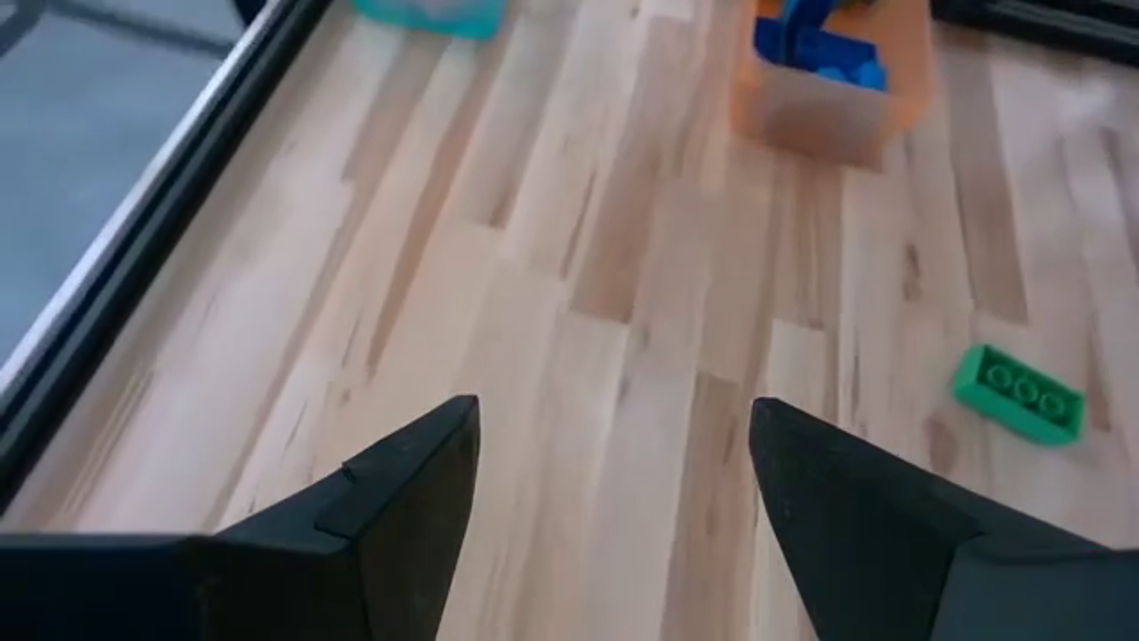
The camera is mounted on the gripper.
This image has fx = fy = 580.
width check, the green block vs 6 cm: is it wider no
